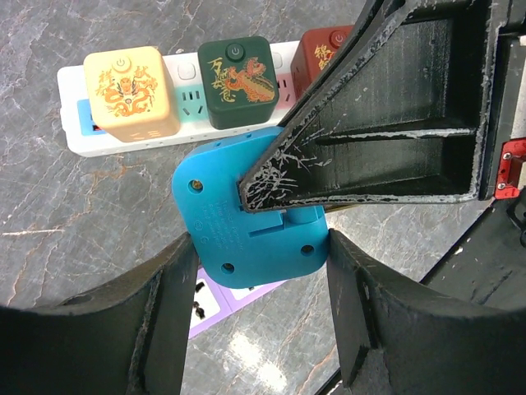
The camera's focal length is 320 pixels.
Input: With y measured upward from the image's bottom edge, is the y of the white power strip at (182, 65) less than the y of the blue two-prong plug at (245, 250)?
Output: no
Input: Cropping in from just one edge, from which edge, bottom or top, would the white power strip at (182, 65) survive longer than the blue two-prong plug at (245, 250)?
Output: bottom
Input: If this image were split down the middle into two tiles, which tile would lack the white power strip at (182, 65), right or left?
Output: right
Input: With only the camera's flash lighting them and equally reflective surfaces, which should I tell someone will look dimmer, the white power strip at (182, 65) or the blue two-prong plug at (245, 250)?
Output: the white power strip
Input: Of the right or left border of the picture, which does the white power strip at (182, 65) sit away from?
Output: right
